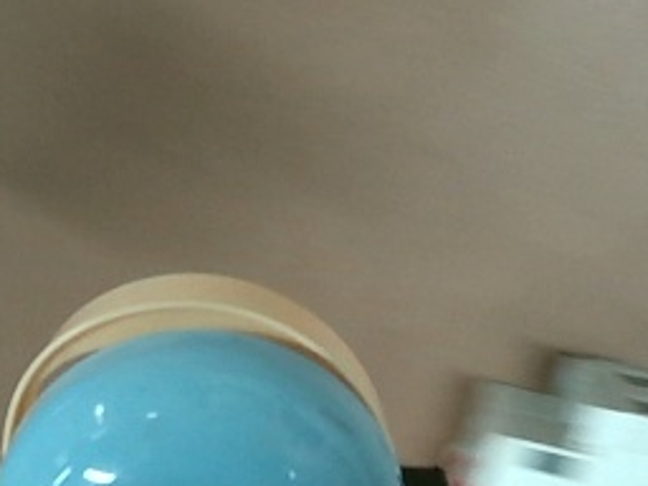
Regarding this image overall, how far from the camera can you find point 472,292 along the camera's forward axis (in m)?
0.318

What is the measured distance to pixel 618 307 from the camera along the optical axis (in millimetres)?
317

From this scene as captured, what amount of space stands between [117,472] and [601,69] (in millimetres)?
215

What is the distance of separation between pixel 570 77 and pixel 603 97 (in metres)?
0.012

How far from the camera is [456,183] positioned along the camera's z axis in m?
0.307

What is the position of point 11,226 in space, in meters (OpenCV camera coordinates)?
(-0.104, -0.006, 0.322)

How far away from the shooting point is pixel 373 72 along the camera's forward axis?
0.974ft

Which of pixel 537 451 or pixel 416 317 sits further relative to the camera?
pixel 416 317

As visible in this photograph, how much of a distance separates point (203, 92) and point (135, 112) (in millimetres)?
23

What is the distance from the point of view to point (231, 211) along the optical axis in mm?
315

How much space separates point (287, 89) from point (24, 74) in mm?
84

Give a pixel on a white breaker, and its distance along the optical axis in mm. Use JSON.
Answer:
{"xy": [593, 484], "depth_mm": 299}

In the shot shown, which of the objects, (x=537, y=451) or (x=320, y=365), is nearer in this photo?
(x=320, y=365)

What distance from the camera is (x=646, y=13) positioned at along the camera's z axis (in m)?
0.286

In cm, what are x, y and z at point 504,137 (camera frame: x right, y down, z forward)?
(5.5, -3.2, 30.1)

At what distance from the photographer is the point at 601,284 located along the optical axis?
1.031 ft

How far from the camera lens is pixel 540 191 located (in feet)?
1.003

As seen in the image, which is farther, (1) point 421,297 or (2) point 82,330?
(1) point 421,297
